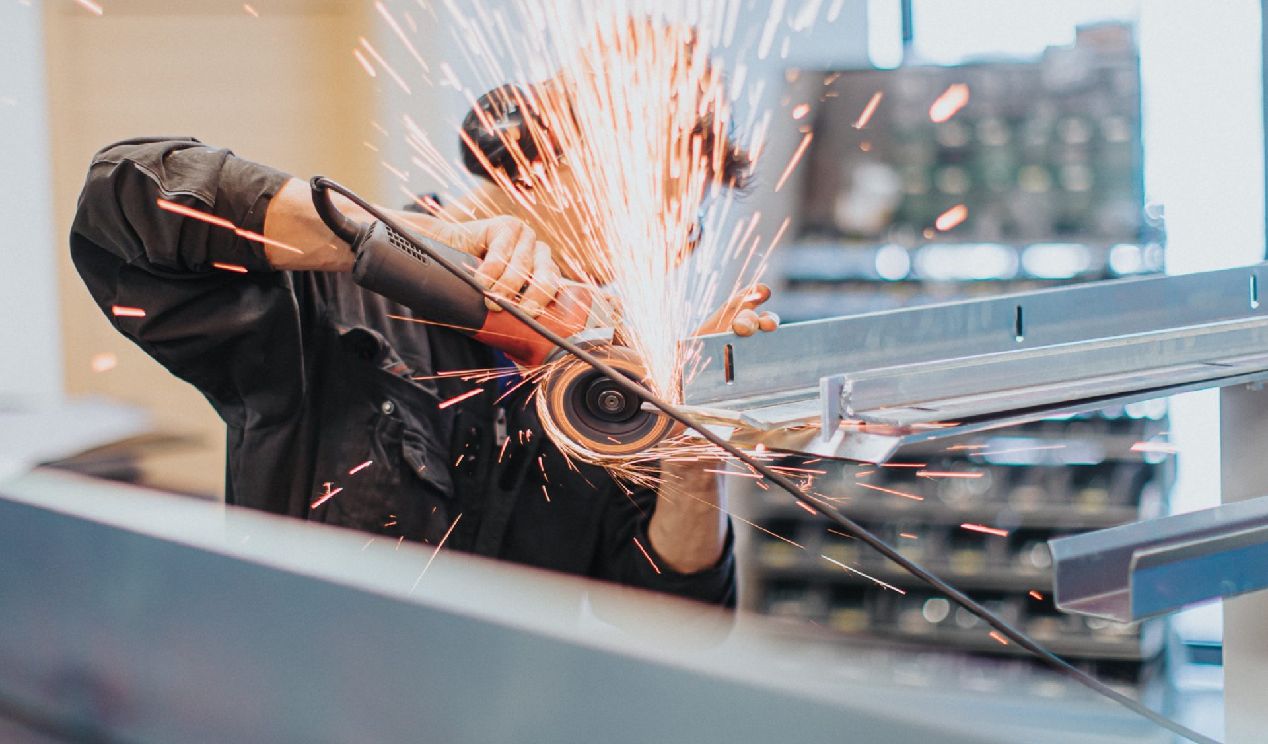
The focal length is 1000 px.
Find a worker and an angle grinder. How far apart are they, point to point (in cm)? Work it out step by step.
Worker: at (376, 376), depth ≈ 88.4 cm
Angle grinder: at (507, 334), depth ≈ 64.9 cm
Difference across the image ≈ 14.8 cm
Depth difference = 88.4 - 64.9 = 23.5 cm
Total distance = √(difference across the image² + depth difference²) = √(14.8² + 23.5²) = 27.8 cm
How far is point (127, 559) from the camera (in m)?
0.720
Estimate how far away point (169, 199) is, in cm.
68.7
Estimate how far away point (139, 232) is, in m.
0.695
